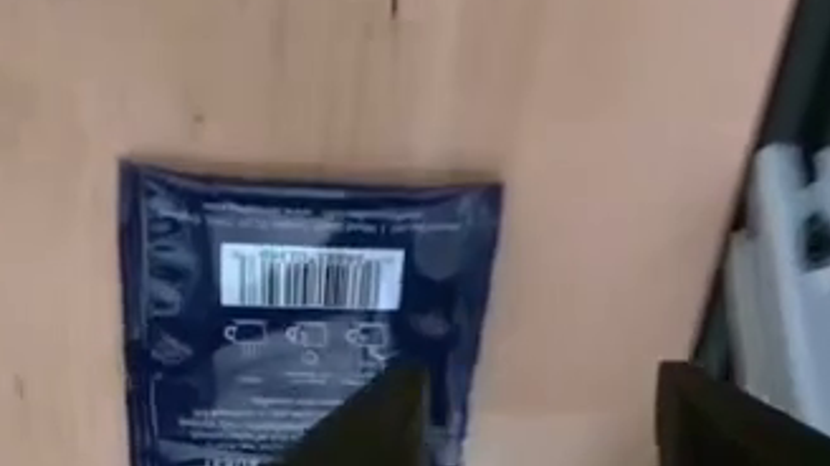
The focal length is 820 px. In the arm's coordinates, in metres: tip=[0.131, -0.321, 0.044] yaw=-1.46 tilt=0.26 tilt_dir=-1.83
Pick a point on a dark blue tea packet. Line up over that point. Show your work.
Dark blue tea packet: pixel (299, 282)
Going straight down, the gripper lands at: (462, 252)
Offset right in the image ≈ -0.030 m
Offset up in the image ≈ -0.004 m
Image right, in the arm's axes = (cos(yaw), sin(yaw)) = (cos(-1.46), sin(-1.46)) = (0.111, -0.994)
Image up, in the arm's axes = (-sin(yaw), cos(yaw)) = (0.994, 0.111)
Move = offset right × image right + offset up × image up = -0.030 × (0.111, -0.994) + (-0.004) × (0.994, 0.111) = (-0.007, 0.029) m
Goal = tip + move = (0.131, -0.321) + (-0.007, 0.029) = (0.124, -0.292) m
Length of the move = √((-0.007)² + 0.029²) = 0.030 m
Lined up before the move (within 0.02 m)? 0.030 ≥ 0.02, so no
